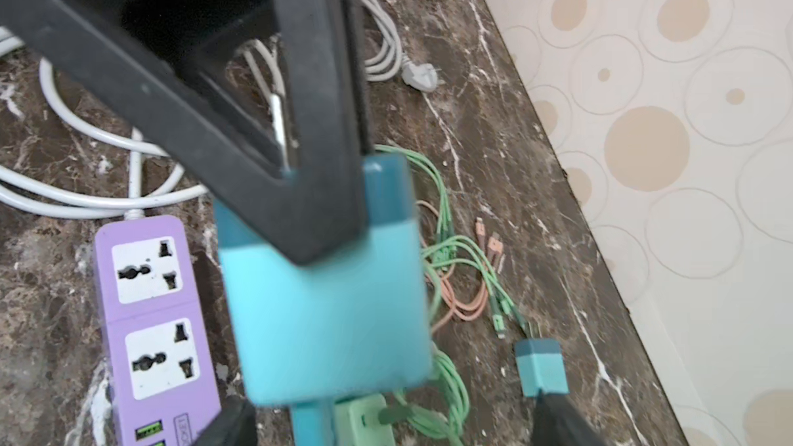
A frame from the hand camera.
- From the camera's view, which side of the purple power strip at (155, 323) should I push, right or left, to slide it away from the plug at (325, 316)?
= right
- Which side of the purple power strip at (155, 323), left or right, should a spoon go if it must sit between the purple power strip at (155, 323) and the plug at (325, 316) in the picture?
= right
